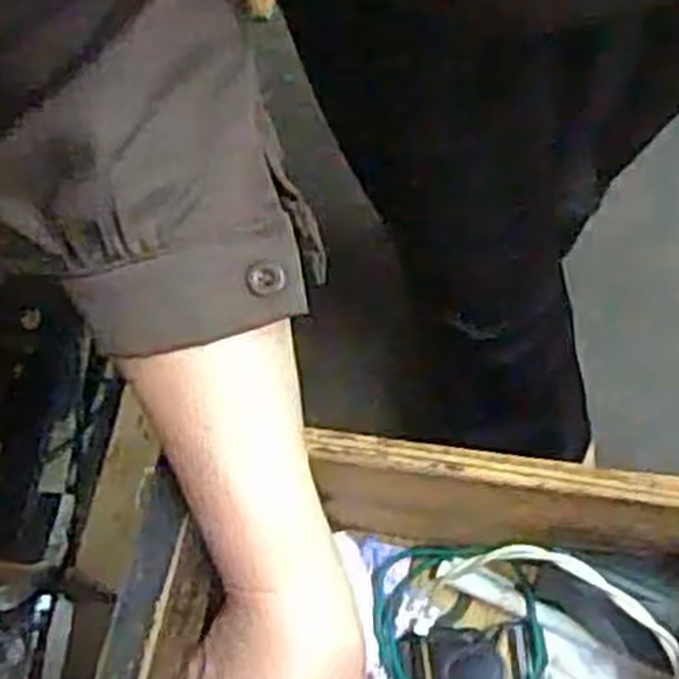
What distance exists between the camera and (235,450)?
37.4 cm

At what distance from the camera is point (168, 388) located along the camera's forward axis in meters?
0.371

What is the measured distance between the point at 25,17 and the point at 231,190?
0.078 meters

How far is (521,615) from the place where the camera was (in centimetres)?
45.4

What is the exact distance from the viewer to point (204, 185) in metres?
0.353

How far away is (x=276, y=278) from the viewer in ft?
1.176

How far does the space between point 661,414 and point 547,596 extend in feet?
2.734

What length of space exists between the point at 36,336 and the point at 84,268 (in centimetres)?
63.9

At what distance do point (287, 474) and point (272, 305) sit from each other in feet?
0.220

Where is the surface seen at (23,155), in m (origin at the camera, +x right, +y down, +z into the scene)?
(-0.096, -0.055, 0.334)

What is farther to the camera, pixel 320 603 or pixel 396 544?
pixel 396 544

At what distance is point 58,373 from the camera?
0.975 m

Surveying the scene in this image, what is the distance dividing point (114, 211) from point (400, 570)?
230mm

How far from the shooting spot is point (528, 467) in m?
0.383

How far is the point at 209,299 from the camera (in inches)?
13.89

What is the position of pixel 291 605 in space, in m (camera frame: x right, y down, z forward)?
(-0.018, 0.102, 0.372)

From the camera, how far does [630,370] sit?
1.254 m

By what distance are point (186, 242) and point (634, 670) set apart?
271mm

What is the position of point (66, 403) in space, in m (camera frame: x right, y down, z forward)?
(-0.254, 0.066, 0.978)
